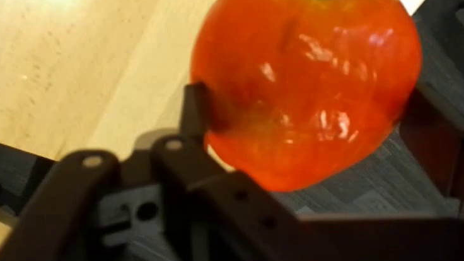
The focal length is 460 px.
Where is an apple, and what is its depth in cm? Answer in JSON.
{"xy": [306, 62], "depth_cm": 13.9}
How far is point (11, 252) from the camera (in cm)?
8.3
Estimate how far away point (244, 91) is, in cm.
14.6
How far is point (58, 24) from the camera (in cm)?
32.9
